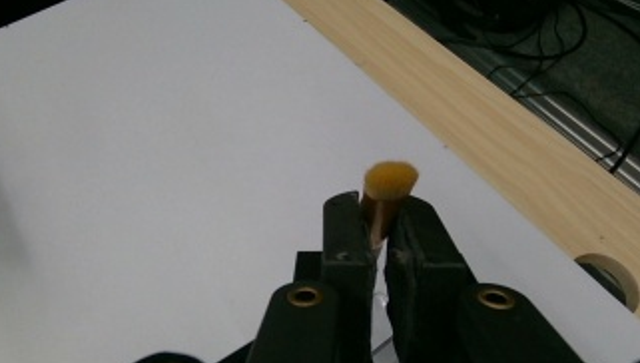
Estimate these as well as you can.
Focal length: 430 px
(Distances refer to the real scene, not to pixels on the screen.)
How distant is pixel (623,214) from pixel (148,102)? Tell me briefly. The Euclidean distance from pixel (148,102) to pixel (623,214) measures 412 millimeters.
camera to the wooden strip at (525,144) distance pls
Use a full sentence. By my estimate, the wooden strip at (525,144) is 371 millimeters from the camera.
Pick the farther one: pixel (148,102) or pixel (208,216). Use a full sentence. Of the pair pixel (148,102) and pixel (208,216), the one farther out is pixel (148,102).
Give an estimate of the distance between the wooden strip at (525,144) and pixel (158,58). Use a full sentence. The distance separating the wooden strip at (525,144) and pixel (158,58) is roughly 354 millimeters.
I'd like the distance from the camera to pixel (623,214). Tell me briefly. The distance between the lens and pixel (623,214) is 328 millimeters.
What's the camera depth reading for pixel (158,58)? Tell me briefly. The distance from the camera to pixel (158,58) is 435 millimeters.
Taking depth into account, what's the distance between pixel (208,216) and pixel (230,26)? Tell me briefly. The estimated distance from pixel (230,26) to pixel (208,216) is 218 millimeters.
